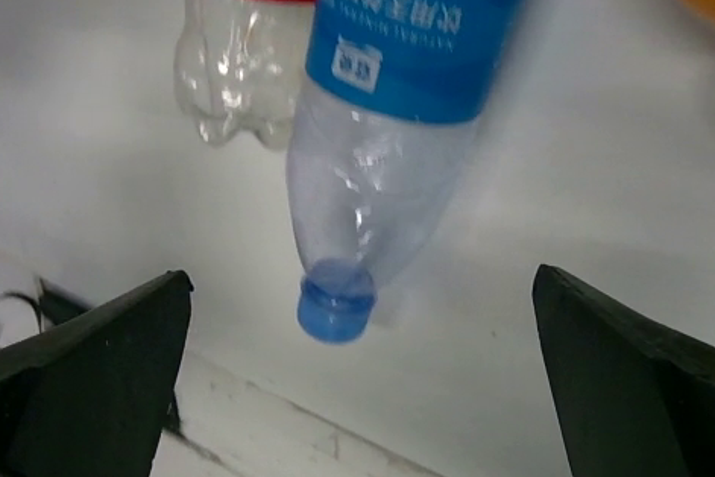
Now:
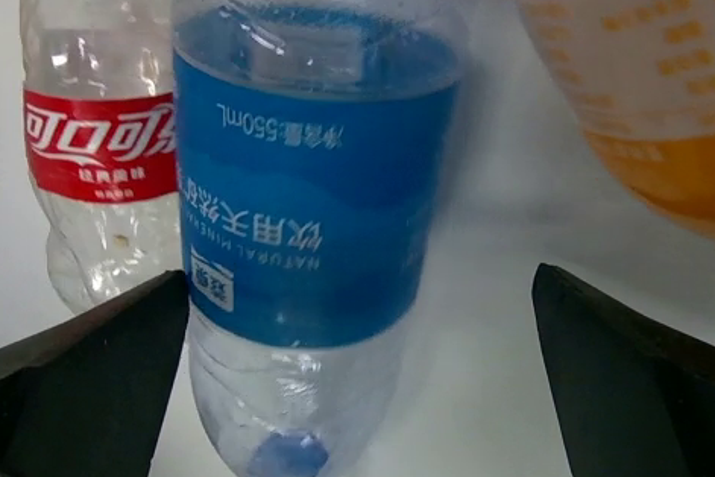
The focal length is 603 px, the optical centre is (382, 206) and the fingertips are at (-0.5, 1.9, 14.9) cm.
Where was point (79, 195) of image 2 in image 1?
out of view
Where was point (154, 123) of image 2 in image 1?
out of view
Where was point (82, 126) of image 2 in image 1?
out of view
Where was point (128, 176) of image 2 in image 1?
out of view
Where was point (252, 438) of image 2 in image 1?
[332, 222]
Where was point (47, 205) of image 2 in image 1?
[194, 0]
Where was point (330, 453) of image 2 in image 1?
[385, 252]
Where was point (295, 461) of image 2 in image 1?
[354, 256]
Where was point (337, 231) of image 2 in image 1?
[470, 21]
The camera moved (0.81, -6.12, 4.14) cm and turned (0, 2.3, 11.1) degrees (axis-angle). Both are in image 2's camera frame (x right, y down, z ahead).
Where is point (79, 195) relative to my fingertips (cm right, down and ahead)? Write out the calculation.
Match in image 1: out of view, so can't triangulate
Depth ≈ 16.5 cm
Right of the camera = (x - centre x) × depth / focal length = (79 - 382) × 16.5 / 603 = -8.3 cm
Down from the camera = (y - centre y) × depth / focal length = (195 - 206) × 16.5 / 603 = -0.3 cm
Offset = (right, down, depth) - fingertips = (-8.3, -0.3, 16.5) - (-0.5, 1.9, 14.9) = (-7.8, -2.2, 1.6) cm
Between the fingers? no
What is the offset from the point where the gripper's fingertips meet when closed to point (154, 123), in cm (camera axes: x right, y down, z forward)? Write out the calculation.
Match in image 1: out of view, so can't triangulate
Depth ≈ 16.1 cm
Right of the camera = (x - centre x) × depth / focal length = (154 - 382) × 16.1 / 603 = -6.1 cm
Down from the camera = (y - centre y) × depth / focal length = (123 - 206) × 16.1 / 603 = -2.2 cm
Offset = (right, down, depth) - fingertips = (-6.1, -2.2, 16.1) - (-0.5, 1.9, 14.9) = (-5.6, -4.1, 1.2) cm
Between the fingers? no
